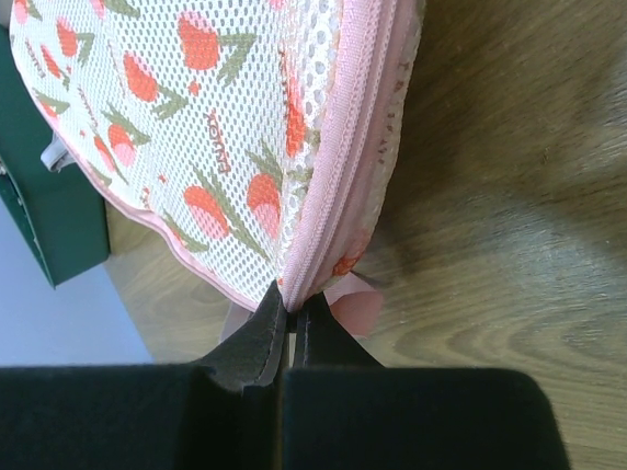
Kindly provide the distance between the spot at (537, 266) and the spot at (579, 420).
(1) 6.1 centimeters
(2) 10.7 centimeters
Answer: (1)
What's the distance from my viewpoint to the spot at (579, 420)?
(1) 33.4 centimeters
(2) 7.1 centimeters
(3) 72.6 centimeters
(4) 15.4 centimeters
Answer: (4)
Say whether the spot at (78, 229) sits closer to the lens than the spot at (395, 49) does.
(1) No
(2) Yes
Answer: (1)
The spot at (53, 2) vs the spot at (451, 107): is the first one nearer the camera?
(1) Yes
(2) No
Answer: (2)
